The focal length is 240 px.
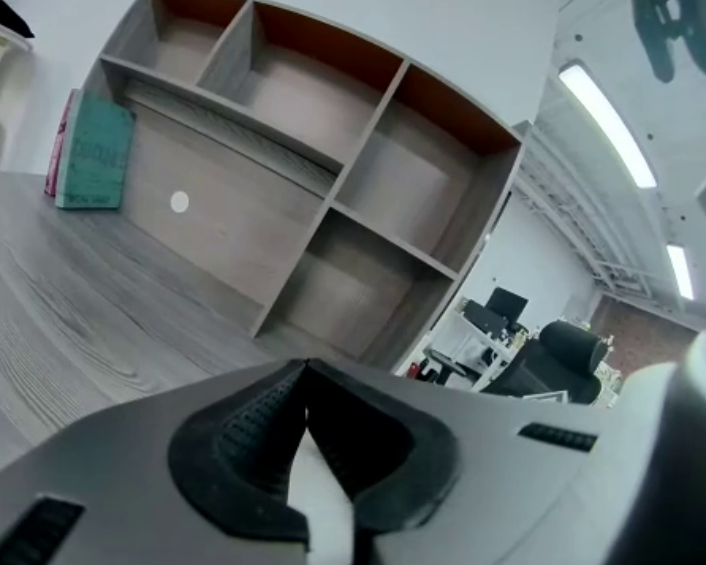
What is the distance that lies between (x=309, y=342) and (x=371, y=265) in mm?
208

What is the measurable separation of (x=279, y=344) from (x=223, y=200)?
0.318 meters

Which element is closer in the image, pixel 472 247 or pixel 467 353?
pixel 472 247

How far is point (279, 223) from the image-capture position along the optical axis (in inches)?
18.13

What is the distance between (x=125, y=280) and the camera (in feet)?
0.909

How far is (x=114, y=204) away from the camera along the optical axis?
0.377 m

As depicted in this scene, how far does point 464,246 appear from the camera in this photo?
41.2 cm

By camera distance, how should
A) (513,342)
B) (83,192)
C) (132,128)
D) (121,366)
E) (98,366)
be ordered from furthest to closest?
(513,342)
(132,128)
(83,192)
(121,366)
(98,366)

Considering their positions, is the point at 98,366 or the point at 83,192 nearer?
the point at 98,366

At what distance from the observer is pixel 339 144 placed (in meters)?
0.431

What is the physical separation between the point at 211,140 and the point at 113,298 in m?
0.371

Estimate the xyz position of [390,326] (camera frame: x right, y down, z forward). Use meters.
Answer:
(0.079, 0.094, 0.519)

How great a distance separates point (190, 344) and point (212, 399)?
0.945 ft

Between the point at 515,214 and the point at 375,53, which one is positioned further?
the point at 515,214

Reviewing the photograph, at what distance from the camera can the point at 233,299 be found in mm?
451

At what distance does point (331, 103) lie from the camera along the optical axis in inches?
15.93

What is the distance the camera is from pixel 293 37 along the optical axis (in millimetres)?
308

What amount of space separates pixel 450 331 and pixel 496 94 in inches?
133.15

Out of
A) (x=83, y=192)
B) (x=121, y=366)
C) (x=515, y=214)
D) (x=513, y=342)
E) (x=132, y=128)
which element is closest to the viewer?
(x=121, y=366)

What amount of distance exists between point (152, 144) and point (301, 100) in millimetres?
366

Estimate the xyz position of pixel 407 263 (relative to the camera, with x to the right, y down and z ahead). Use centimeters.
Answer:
(11.6, -3.9, 51.3)

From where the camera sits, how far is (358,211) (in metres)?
0.472

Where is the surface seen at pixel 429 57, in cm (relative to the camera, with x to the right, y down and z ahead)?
(19.7, -48.0, 39.3)
